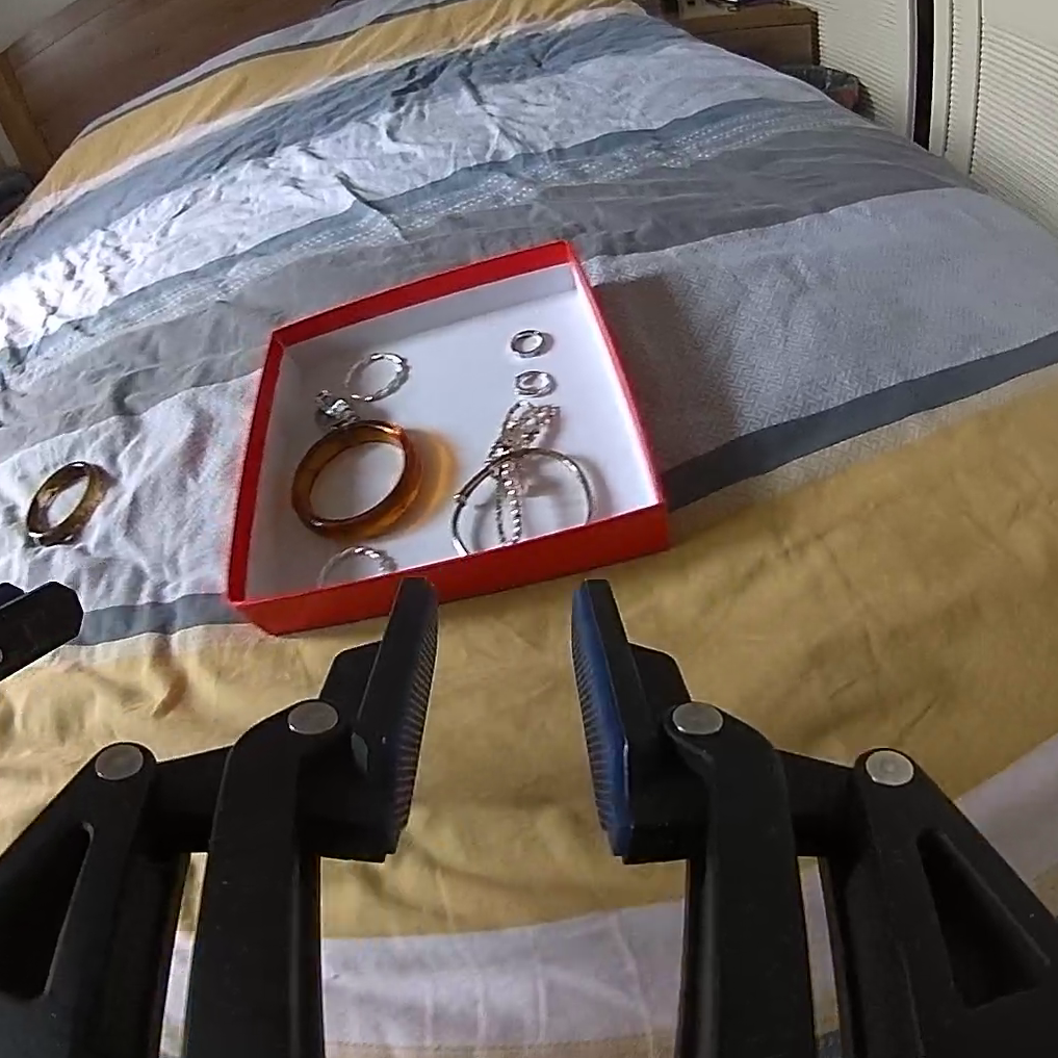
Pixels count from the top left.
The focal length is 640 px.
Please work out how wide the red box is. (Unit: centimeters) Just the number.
22.0
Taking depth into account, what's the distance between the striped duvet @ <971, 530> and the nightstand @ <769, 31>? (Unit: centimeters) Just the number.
162.3
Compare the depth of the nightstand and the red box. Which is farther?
nightstand
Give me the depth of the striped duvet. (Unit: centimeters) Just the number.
23.3
